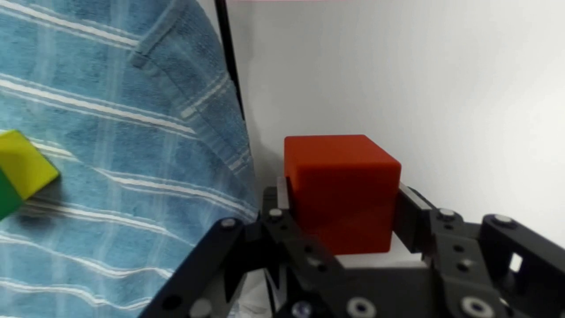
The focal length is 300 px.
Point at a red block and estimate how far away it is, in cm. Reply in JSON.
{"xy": [342, 172], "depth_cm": 13.8}
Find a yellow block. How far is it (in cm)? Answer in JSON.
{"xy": [30, 172], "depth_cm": 24.1}
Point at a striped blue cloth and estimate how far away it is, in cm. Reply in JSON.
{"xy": [118, 100], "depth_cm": 24.2}
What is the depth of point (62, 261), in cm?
30.8
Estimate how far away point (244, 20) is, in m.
0.23
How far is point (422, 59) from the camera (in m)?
0.24
